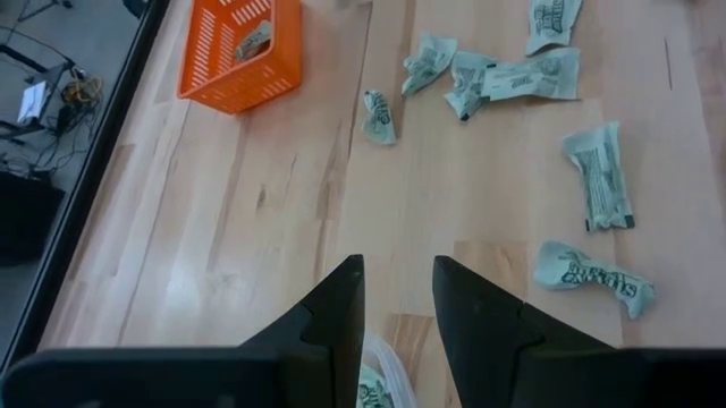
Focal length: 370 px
### Which side of the image is free of the pale green packet located at (568, 268), left or right?
left

### Gust hitting the basket located at (228, 84) on its outward-facing side: would it move left or right in the photo?
right

